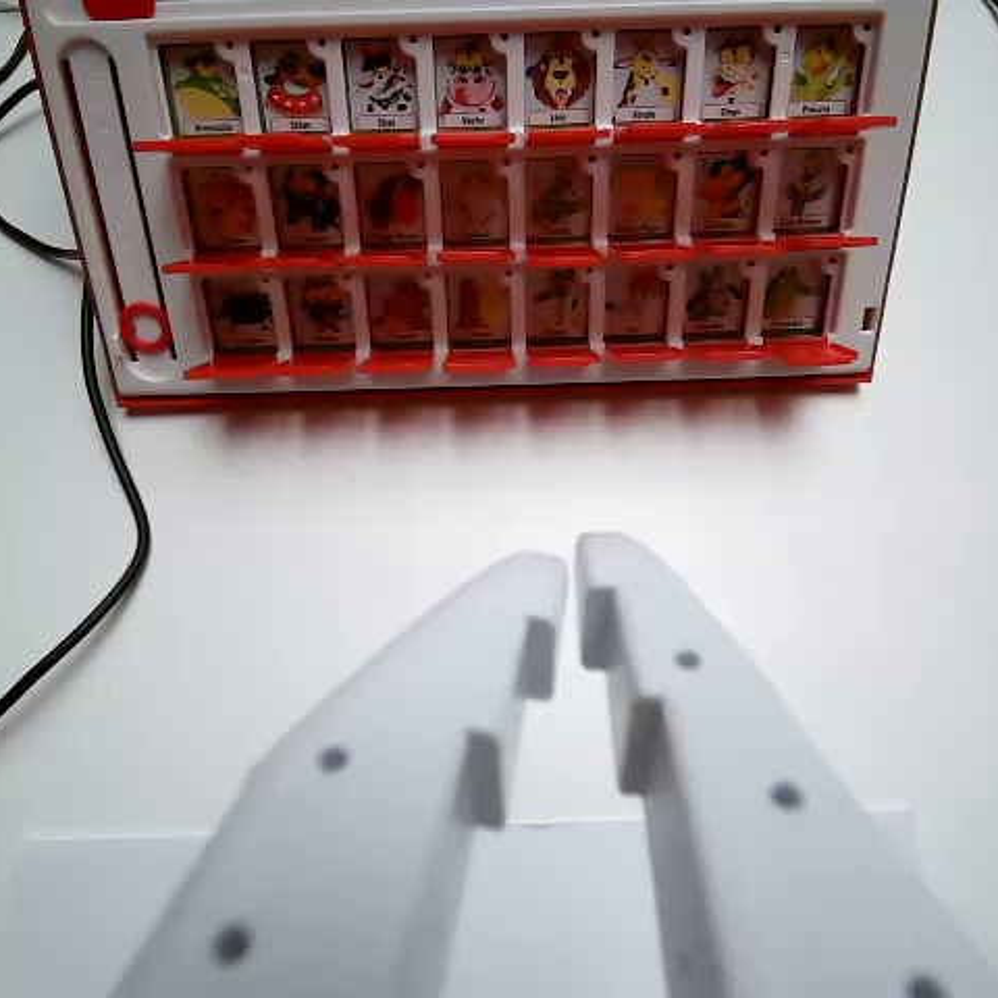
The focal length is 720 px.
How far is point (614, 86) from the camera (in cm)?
25.7
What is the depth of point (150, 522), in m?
0.280
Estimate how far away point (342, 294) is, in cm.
28.5
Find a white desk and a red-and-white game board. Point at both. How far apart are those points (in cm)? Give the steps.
White desk: at (947, 500), depth ≈ 28.1 cm
Red-and-white game board: at (489, 208), depth ≈ 27.4 cm
Offset across the image ≈ 21.0 cm
Depth offset = 28.1 − 27.4 = 0.7 cm
Total distance = √(offset across the image² + depth offset²) = √(21.0² + 0.7²) = 21.0 cm
